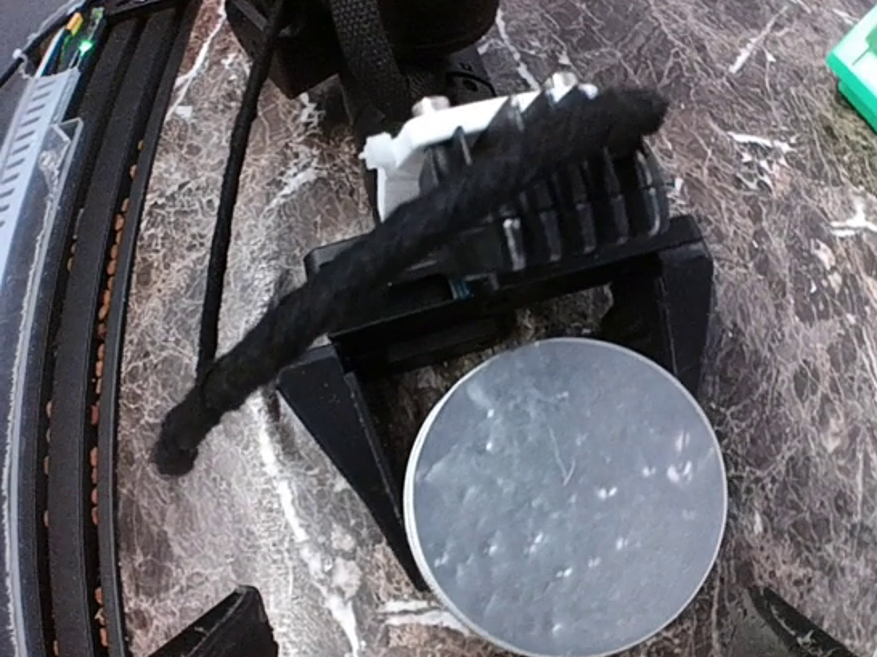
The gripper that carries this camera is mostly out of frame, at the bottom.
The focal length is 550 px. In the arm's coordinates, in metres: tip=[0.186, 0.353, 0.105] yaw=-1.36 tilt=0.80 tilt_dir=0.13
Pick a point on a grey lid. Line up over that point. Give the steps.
Grey lid: pixel (566, 498)
Spot straight below the gripper: (491, 607)
Offset right in the picture ≈ 0.019 m
Offset up in the picture ≈ 0.027 m
Picture right, in the arm's axes = (cos(yaw), sin(yaw)) = (cos(-1.36), sin(-1.36)) = (0.209, -0.978)
Picture up, in the arm's axes = (-sin(yaw), cos(yaw)) = (0.978, 0.209)
Move = offset right · picture right + offset up · picture up = 0.019 · (0.209, -0.978) + 0.027 · (0.978, 0.209) = (0.030, -0.013) m
New position = tip + move = (0.186, 0.353) + (0.030, -0.013) = (0.216, 0.340) m
Length of the move = √(0.030² + (-0.013)²) = 0.033 m
Lined up before the move (within 0.02 m)? 0.033 ≥ 0.02, so no
